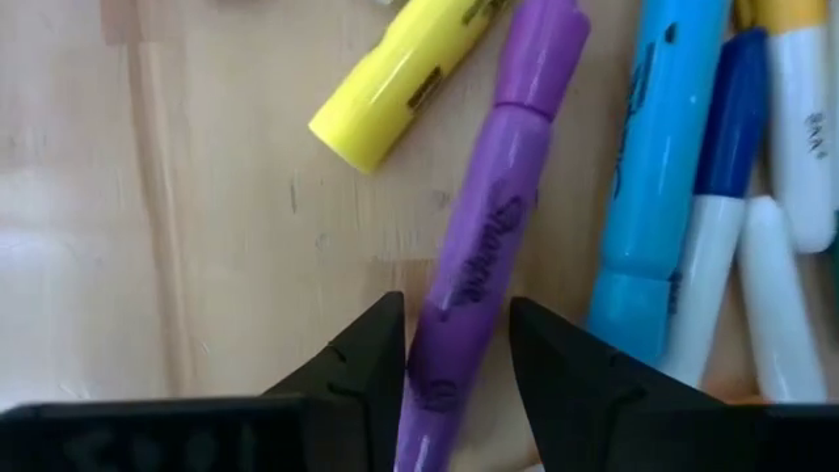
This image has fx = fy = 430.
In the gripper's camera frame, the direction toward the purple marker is up.
